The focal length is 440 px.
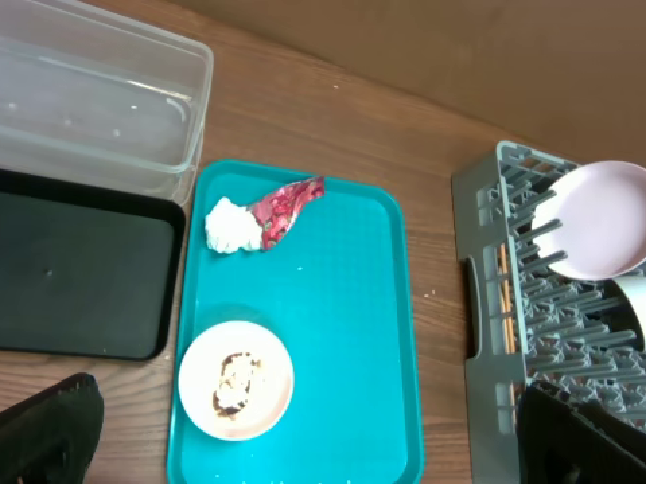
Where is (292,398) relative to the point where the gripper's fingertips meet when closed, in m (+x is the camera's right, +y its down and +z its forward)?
(-0.033, 0.152, 0.421)

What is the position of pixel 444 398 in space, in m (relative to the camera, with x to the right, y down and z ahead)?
(0.165, 0.213, 0.595)

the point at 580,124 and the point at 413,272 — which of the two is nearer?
the point at 413,272

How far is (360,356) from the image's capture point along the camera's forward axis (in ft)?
1.859

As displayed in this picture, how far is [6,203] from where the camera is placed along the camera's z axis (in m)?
0.473

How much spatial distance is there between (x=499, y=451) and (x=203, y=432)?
0.359 meters

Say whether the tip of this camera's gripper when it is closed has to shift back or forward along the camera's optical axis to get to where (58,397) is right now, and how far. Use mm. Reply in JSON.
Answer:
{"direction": "back", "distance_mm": 17}

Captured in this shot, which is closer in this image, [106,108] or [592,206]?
[106,108]

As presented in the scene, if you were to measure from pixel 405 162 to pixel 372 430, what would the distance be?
41.5cm

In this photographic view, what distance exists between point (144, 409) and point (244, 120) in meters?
0.403

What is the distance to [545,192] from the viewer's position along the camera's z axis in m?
0.700

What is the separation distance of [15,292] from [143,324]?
0.437 ft

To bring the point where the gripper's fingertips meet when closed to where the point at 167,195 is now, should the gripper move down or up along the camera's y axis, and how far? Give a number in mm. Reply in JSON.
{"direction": "up", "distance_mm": 88}

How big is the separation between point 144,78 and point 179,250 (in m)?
0.247

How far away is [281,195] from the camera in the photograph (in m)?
0.579

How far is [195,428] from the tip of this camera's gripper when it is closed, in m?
0.428

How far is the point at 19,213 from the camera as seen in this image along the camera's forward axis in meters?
0.475

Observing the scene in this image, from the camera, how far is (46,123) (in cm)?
51.8

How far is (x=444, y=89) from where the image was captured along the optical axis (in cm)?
76.7

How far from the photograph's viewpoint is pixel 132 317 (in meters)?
0.480

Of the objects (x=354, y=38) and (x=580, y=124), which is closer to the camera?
(x=354, y=38)

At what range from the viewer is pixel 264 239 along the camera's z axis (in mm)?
551

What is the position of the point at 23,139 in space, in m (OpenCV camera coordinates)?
(-0.285, -0.098, 0.406)

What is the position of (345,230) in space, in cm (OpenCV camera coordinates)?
(3.1, -1.6, 62.6)

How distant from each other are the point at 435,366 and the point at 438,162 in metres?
0.342

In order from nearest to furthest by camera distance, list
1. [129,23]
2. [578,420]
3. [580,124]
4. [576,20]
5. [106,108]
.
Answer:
[578,420]
[129,23]
[106,108]
[576,20]
[580,124]

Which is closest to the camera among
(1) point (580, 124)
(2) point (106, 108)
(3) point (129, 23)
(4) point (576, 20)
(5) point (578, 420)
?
(5) point (578, 420)
